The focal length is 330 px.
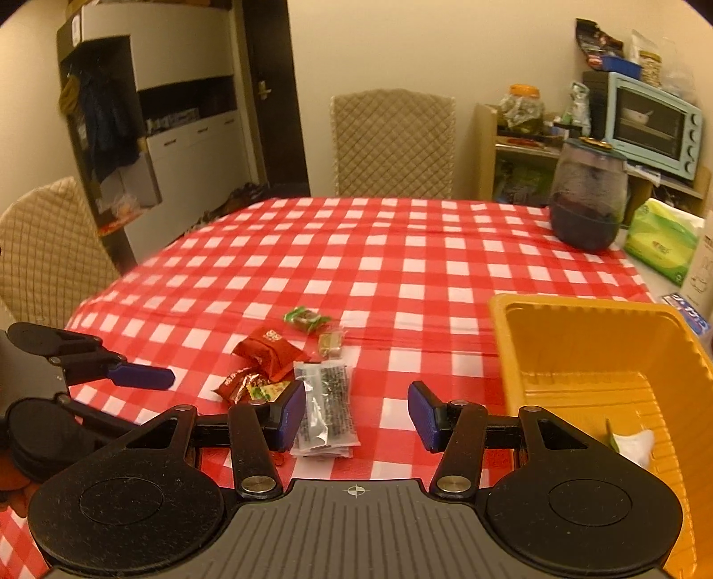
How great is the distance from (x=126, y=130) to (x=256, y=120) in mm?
1464

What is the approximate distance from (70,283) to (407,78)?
137.2 cm

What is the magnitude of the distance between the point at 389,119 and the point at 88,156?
6.250 feet

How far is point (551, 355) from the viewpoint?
248 millimetres

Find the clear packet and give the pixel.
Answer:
(325, 408)

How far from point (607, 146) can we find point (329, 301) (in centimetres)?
45.8

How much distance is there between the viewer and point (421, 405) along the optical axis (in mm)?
116

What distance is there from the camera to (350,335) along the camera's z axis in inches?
12.55

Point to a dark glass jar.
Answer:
[588, 196]

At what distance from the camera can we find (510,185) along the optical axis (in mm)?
1166

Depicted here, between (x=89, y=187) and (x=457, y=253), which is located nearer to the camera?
(x=457, y=253)

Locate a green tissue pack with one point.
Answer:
(662, 241)

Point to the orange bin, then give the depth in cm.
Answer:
(575,352), 24.3 cm

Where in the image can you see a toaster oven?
[651, 123]

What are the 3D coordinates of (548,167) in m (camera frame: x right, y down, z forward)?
(0.795, -0.573, 1.111)

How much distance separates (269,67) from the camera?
2428 millimetres

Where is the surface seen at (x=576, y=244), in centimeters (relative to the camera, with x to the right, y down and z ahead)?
(33.5, -9.5, 41.6)

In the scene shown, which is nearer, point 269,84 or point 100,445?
point 100,445

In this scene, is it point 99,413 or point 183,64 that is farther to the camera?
point 183,64

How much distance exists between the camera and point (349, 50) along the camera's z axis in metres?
1.04

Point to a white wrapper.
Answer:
(635, 446)

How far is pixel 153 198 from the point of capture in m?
1.90

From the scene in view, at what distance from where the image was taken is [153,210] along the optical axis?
1.91m
